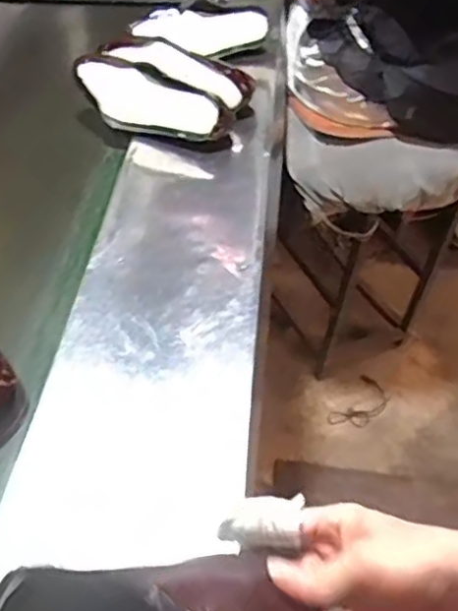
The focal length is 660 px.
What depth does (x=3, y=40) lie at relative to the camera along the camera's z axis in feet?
4.497

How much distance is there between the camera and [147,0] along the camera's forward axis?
1.445 metres

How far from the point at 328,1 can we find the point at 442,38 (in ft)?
0.767

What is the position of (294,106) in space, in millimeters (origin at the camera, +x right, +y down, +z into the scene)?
(129, -393, 1291)

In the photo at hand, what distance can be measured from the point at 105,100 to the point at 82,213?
0.613 feet

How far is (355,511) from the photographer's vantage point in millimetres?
456

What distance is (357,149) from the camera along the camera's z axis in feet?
3.831

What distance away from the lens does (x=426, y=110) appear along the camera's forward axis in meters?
1.103

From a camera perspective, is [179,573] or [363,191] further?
[363,191]

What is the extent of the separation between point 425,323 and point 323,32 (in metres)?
0.926

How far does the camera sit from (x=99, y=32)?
147.4 cm

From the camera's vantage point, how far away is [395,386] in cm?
173.3

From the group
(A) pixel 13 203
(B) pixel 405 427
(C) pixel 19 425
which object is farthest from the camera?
(B) pixel 405 427

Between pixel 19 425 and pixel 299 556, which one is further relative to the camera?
pixel 19 425

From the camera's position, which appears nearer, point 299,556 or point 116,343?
point 299,556

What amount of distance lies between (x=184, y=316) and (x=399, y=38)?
0.613 metres

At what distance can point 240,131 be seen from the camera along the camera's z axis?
3.730 ft

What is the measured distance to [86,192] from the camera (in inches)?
42.16

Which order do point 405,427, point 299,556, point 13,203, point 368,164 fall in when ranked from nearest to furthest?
point 299,556
point 368,164
point 13,203
point 405,427

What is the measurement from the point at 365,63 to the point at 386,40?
0.049 m

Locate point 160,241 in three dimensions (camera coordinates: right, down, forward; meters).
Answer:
(-0.096, -0.090, 0.920)

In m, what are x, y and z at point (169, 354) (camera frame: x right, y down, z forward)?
(-0.070, 0.058, 0.785)

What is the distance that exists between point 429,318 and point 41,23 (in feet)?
4.039
